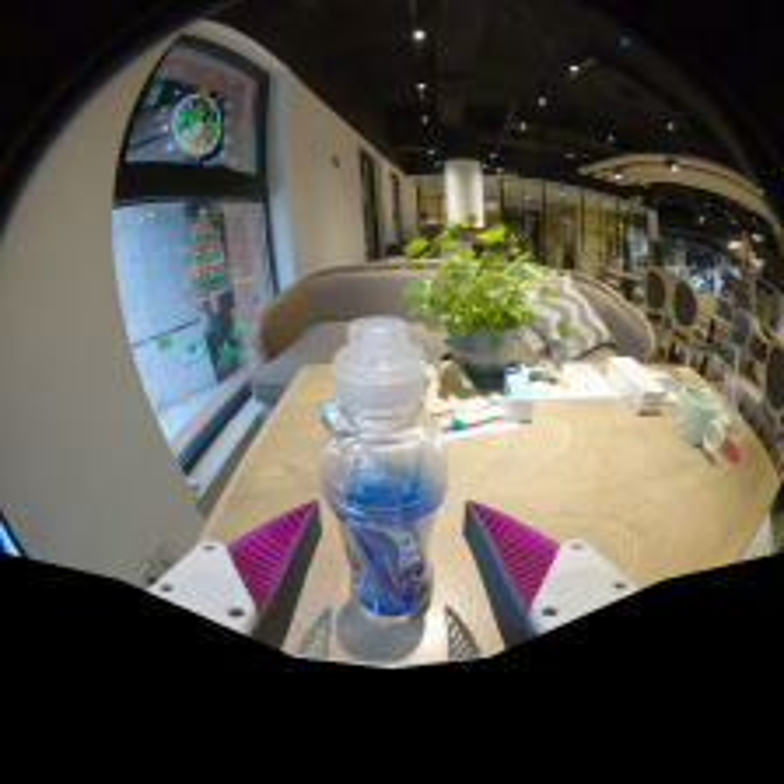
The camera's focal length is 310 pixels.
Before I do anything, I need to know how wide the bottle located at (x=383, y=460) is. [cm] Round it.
6 cm
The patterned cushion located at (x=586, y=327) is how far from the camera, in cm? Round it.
120 cm
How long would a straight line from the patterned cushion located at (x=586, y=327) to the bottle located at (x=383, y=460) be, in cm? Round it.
144 cm
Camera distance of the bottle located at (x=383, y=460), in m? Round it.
0.14 m
